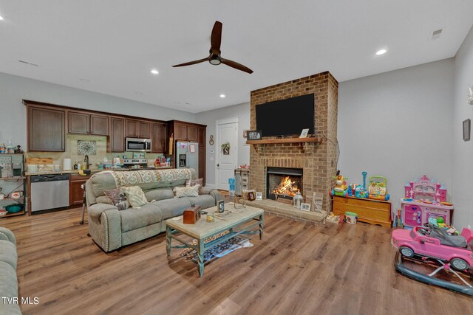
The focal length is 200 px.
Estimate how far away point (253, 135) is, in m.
4.506
